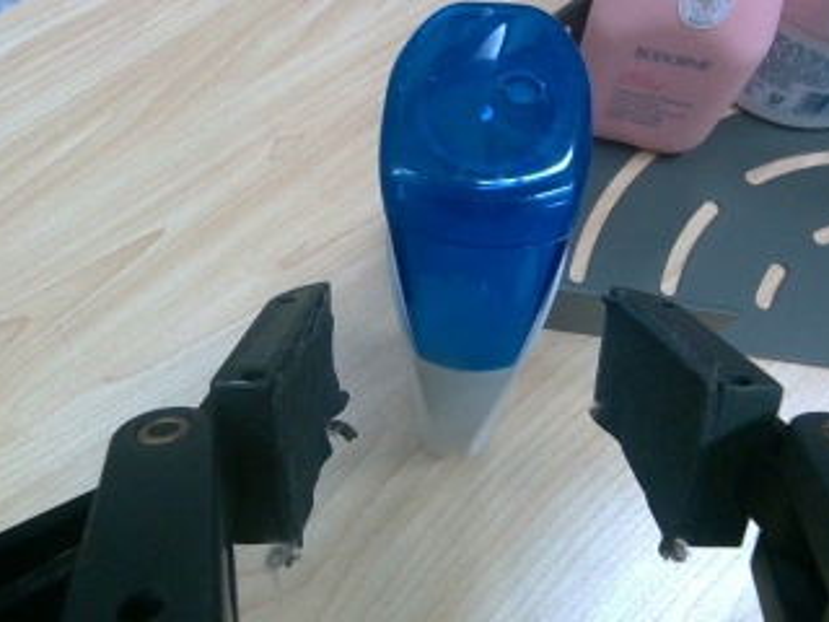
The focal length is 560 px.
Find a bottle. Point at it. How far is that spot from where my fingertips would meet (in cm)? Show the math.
Where the fingertips would meet: at (467, 321), depth ≈ 11.2 cm
Bottle: at (488, 141), depth ≈ 8.4 cm
Forward = object depth − fingertip depth = 8.4 − 11.2 = -2.8 cm
Right of the fingertips ≈ 0.1 cm
Down from the fingertips ≈ -2.7 cm
Distance = √(forward² + right² + down²) = √((-2.8)² + 0.1² + (-2.7)²) = 3.9 cm
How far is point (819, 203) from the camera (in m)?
0.263
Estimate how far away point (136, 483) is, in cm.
6.2
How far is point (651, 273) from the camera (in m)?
0.254
